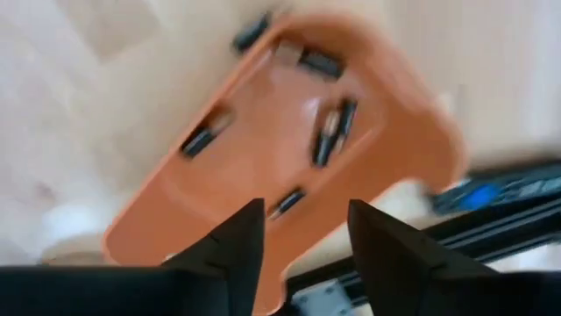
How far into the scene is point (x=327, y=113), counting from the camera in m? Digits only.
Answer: 0.228
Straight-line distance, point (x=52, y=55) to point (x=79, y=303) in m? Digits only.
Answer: 0.221
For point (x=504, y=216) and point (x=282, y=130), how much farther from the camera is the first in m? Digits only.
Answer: 0.089
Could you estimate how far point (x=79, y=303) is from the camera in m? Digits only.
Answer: 0.036
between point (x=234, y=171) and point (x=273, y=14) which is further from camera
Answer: point (x=234, y=171)
